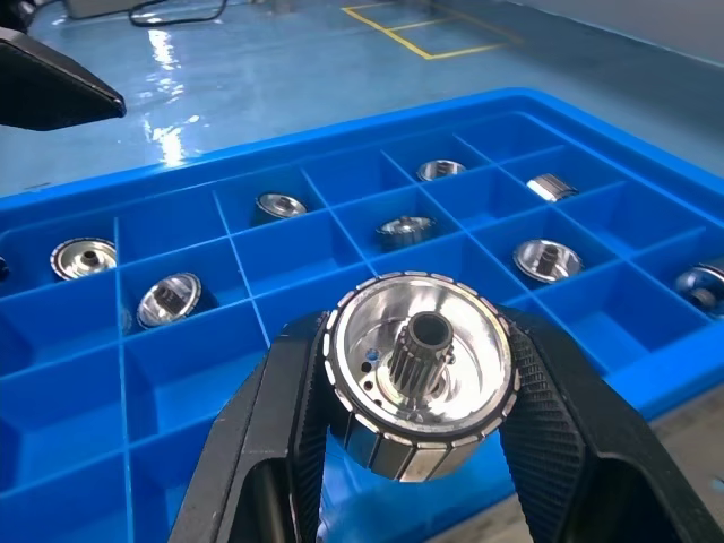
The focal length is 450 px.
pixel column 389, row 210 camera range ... 26.1 centimeters
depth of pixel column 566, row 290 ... 20.2 centimeters
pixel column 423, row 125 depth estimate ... 29.4 centimeters
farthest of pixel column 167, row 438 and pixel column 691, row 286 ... pixel column 691, row 286
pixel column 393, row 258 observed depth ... 21.6 centimeters
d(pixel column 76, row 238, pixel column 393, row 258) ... 16.7 centimeters
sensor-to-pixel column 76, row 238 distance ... 23.5 centimeters
